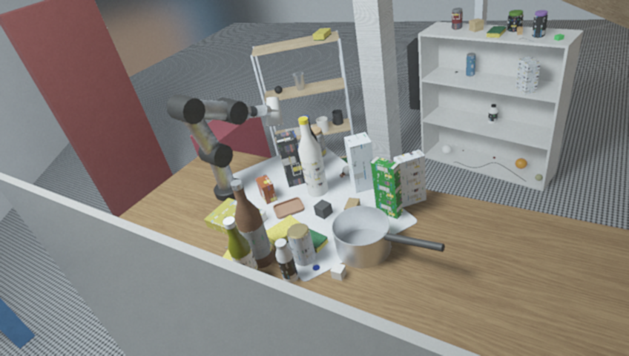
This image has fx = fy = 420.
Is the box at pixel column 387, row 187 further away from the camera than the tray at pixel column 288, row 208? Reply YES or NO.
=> NO
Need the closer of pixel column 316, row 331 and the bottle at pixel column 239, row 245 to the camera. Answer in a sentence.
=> Looking at pixel column 316, row 331 and the bottle at pixel column 239, row 245, the camera sits closer to pixel column 316, row 331.
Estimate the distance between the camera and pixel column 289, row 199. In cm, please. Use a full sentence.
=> The camera's distance to pixel column 289, row 199 comes out to 151 cm.
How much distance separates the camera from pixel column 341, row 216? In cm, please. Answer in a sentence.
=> Along the camera's viewing axis, pixel column 341, row 216 is 128 cm out.
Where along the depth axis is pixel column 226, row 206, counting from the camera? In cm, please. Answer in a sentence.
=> Along the camera's viewing axis, pixel column 226, row 206 is 150 cm out.
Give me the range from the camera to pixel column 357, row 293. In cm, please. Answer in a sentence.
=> Measured from the camera, pixel column 357, row 293 is 114 cm away.
